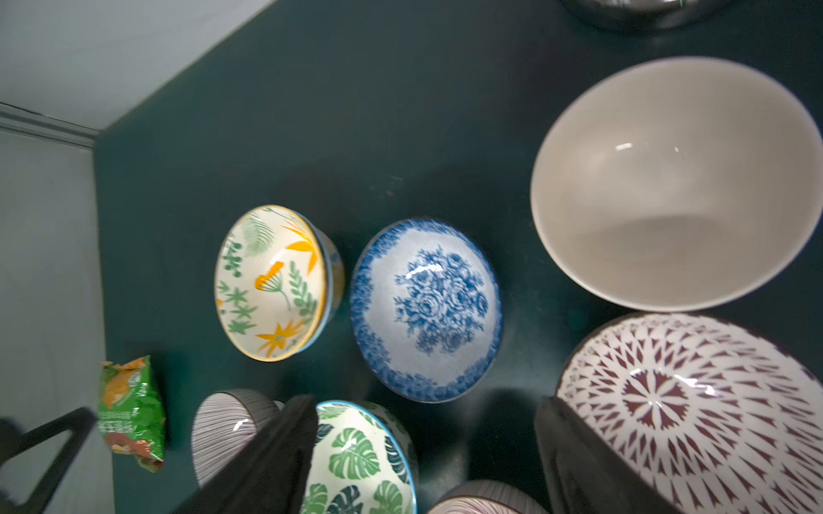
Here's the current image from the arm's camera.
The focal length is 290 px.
1. how far to the cream bowl at pixel (x=678, y=180) from the fingertips
approx 0.209 m
